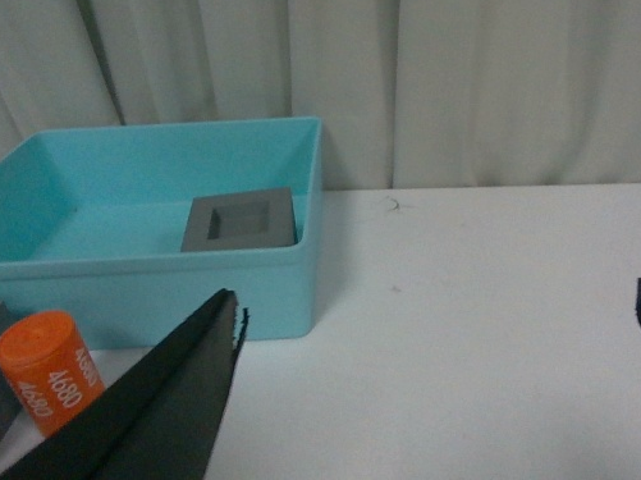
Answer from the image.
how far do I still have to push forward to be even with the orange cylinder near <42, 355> The gripper's remaining advance to be level with the orange cylinder near <42, 355> is 143 millimetres.
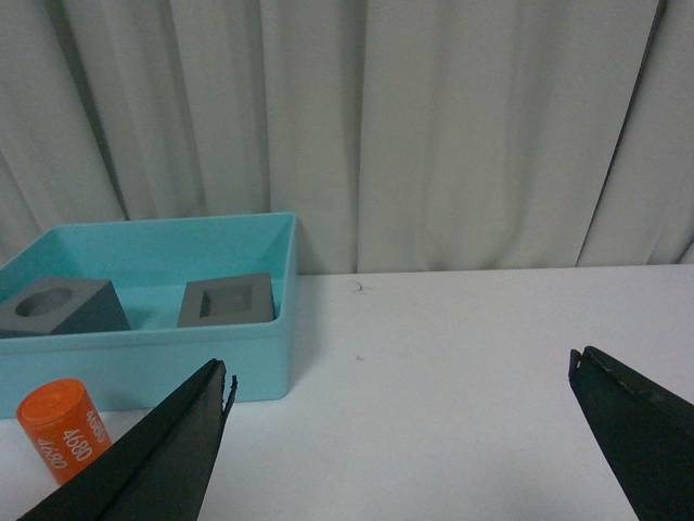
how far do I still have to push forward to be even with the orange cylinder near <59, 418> The gripper's remaining advance to be level with the orange cylinder near <59, 418> is 140 millimetres.
